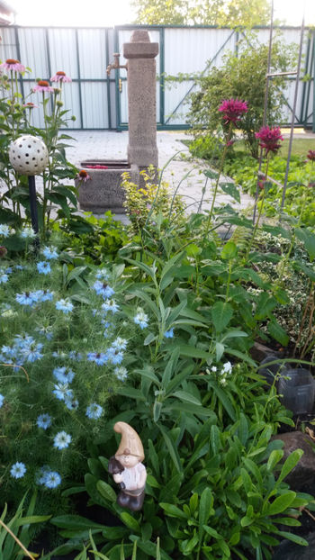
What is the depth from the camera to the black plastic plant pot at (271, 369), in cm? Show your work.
Edges: (281, 357), (262, 377)
Real span parallel to the image plane: about 11.3 cm
Span in pixels = sqrt((281 - 262)^2 + (377 - 357)^2) = 28 px
Focal length: about 480 px
Distance = focal length * real span / span in pixels = 480 * 11.3 / 28 = 193.7 cm
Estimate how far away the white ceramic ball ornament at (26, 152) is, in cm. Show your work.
Edges: (28, 134), (28, 176)
Real span parallel to the image plane: about 15.9 cm
Span in pixels = 176 - 134 = 42 px
Distance = focal length * real span / span in pixels = 480 * 15.9 / 42 = 181.7 cm
